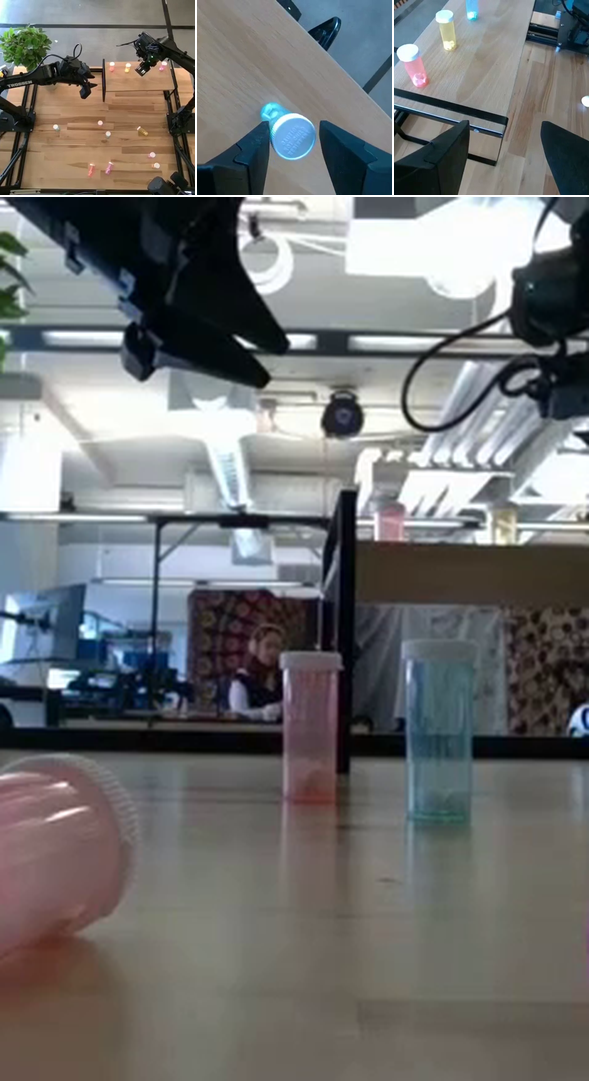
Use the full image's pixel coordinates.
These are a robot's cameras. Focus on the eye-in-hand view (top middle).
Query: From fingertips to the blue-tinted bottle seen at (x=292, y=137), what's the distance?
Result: 1.6cm
